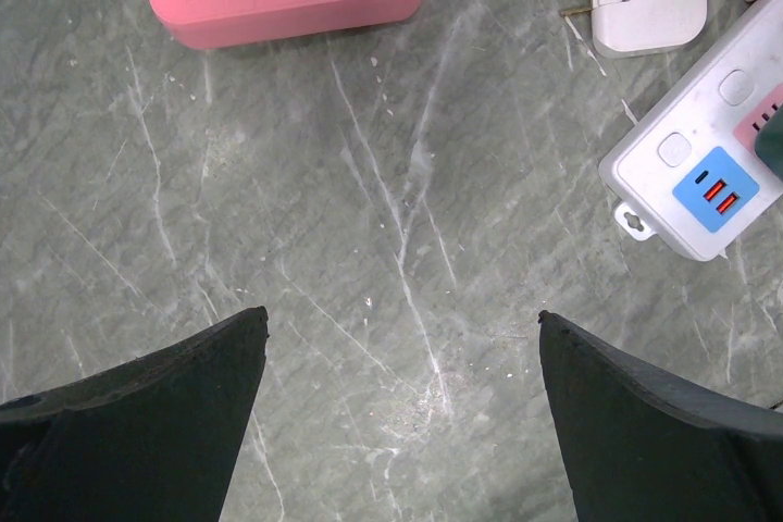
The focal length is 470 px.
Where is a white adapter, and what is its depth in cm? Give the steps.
Pixel: (641, 26)
Endpoints: (593, 28), (701, 28)
Apparent span = 701 − 593 = 108 px
True span ≈ 5.6 cm
Distance = focal length × true span ÷ apparent span = 470 × 5.6 ÷ 108 = 24.4 cm
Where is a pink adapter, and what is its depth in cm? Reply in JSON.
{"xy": [209, 24], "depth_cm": 22.9}
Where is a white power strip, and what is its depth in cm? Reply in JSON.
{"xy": [688, 178], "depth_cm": 24.6}
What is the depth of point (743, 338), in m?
0.292
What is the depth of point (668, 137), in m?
0.243
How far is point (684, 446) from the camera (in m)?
0.067
